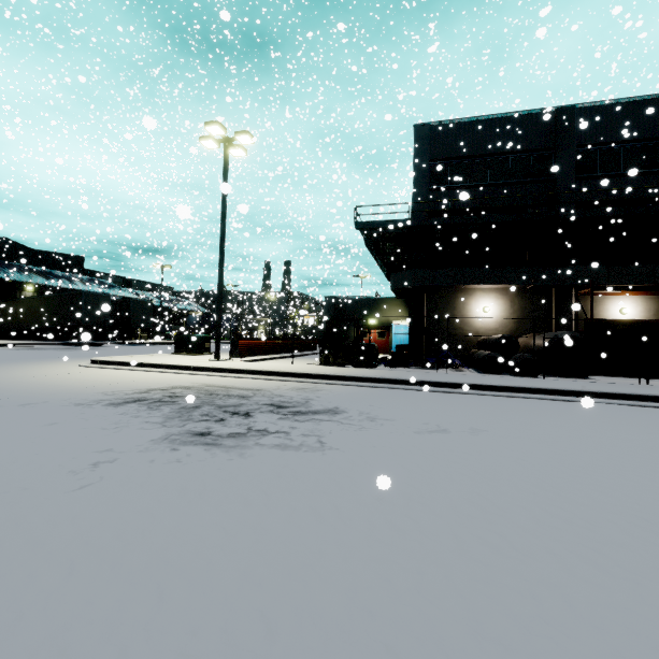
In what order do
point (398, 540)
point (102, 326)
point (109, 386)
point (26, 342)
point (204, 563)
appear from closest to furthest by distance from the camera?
point (204, 563) → point (398, 540) → point (109, 386) → point (26, 342) → point (102, 326)

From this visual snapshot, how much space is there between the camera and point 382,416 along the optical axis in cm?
646

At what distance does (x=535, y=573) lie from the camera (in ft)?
7.08

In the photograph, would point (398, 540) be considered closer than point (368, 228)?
Yes

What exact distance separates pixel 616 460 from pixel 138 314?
3705 cm

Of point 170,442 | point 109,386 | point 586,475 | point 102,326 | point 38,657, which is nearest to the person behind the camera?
point 38,657

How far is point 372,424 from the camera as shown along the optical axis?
590 cm

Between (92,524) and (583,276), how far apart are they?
72.0 ft

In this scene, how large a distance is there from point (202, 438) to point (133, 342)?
35.6 m

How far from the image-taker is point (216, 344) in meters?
15.2

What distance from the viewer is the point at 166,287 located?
2795 inches

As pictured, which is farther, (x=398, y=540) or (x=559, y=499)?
(x=559, y=499)

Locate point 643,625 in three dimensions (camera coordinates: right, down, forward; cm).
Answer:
(164, 155, 179)

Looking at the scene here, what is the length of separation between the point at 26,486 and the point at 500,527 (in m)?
4.14

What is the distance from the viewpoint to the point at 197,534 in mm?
2507

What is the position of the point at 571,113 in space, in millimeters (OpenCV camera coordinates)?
(13819, -12317, 19289)

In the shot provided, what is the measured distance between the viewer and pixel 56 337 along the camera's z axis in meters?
37.9

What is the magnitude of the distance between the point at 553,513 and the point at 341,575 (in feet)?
6.73

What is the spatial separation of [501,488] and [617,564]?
114cm

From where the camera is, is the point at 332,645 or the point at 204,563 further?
the point at 204,563

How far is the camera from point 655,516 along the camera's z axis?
2.94 meters

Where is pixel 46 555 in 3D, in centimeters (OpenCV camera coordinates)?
(-179, 143, 222)

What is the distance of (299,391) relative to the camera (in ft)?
29.9
